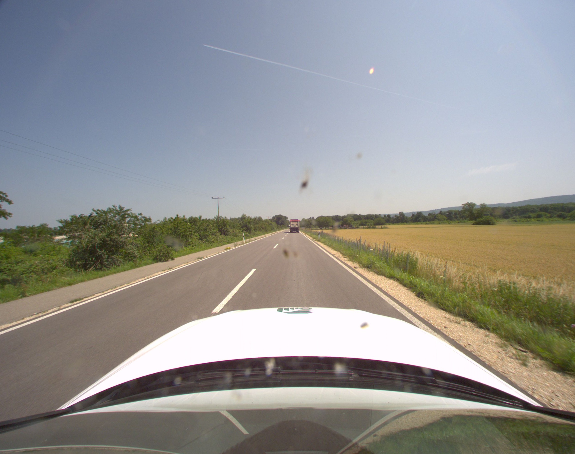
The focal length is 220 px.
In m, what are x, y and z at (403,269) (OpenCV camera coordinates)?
(4.03, 1.57, 7.74)

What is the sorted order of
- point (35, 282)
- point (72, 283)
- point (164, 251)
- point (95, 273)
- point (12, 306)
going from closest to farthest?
point (12, 306) < point (35, 282) < point (72, 283) < point (95, 273) < point (164, 251)

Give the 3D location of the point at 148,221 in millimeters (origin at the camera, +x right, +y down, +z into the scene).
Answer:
(-29143, -937, 43881)

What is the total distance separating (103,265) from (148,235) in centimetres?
556

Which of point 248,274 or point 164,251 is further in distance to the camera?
point 164,251

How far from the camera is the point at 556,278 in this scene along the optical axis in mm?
7677

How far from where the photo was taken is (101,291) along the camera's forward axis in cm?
680

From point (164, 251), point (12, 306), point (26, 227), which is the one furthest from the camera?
point (26, 227)

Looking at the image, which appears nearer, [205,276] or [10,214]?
[205,276]

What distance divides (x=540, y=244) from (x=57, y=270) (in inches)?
1237

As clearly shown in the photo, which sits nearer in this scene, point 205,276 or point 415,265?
point 205,276

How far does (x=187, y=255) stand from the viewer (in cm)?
1593

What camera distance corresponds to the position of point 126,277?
896cm

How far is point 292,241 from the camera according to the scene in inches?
914

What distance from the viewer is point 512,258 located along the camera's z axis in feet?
40.4

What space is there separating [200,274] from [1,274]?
21.4 feet

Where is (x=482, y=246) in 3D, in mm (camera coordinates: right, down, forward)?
(16084, 1737, 18101)

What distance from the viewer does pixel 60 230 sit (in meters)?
34.7

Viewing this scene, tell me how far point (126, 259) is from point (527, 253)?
2483 centimetres

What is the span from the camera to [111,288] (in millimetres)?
7056

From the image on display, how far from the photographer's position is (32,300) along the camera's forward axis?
242 inches

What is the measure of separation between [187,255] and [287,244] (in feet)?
26.2

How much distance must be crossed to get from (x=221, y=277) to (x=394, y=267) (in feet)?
20.7
